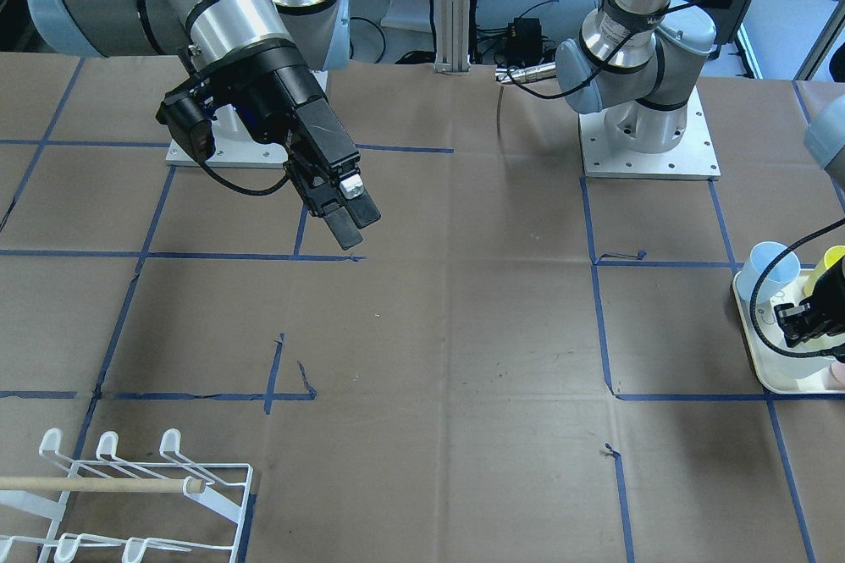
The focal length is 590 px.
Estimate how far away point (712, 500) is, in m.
0.801
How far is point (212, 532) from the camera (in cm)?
74.8
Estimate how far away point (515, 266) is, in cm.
97.4
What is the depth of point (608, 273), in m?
0.978
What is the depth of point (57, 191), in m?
1.000
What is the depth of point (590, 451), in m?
0.824
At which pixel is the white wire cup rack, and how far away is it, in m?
(170, 514), 0.762 m
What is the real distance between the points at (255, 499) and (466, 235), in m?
0.509
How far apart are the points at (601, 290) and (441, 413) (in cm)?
32.7
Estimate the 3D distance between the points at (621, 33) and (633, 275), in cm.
36.8
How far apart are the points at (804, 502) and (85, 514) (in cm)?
94.3
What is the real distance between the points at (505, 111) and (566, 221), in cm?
27.2
